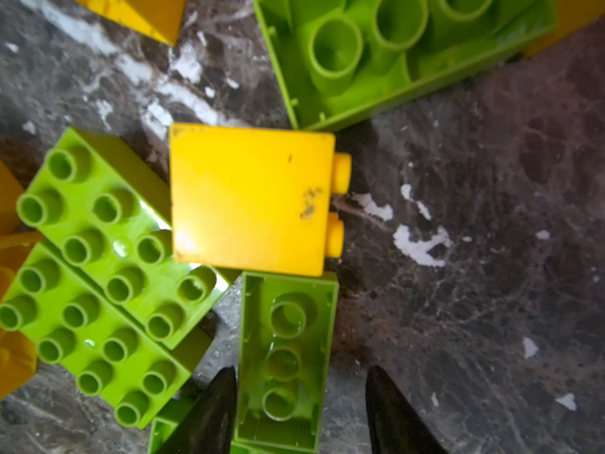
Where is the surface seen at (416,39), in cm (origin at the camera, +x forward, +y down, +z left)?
(6.4, -4.3, -2.8)

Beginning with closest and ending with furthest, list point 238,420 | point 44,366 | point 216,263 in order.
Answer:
1. point 216,263
2. point 238,420
3. point 44,366

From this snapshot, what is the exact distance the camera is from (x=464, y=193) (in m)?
0.09

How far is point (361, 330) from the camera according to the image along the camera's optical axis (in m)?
0.10

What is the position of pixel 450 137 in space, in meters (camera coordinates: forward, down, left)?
(0.086, -0.027, -0.049)

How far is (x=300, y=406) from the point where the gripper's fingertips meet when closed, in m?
0.01

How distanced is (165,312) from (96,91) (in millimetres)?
76

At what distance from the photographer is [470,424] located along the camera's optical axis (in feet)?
0.34

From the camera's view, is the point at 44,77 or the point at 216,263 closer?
the point at 216,263

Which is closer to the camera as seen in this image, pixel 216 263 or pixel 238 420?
pixel 216 263

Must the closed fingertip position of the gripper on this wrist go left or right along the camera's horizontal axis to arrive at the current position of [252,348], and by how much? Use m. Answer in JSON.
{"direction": "left", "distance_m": 0.017}

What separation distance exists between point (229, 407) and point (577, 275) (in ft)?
0.41

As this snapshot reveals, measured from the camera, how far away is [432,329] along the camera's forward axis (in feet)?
0.32

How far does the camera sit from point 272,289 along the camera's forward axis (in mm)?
88

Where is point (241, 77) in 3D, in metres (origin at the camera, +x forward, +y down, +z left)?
(0.086, -0.046, 0.020)

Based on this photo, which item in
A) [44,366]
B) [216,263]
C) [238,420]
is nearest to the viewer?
[216,263]

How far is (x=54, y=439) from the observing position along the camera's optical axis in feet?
0.38

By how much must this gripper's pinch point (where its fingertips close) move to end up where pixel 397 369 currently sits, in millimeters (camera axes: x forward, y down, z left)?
(7, 0, -39)

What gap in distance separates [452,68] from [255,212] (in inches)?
2.25

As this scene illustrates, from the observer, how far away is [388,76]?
7.5 centimetres

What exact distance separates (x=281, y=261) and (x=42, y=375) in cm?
13.3

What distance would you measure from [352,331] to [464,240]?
0.05m

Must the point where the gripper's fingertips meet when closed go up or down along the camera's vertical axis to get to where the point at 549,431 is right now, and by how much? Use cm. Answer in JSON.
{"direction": "down", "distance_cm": 2.4}

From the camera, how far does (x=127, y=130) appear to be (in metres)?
0.09

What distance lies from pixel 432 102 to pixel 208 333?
0.373 ft

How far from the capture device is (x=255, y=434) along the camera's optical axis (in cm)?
9.4
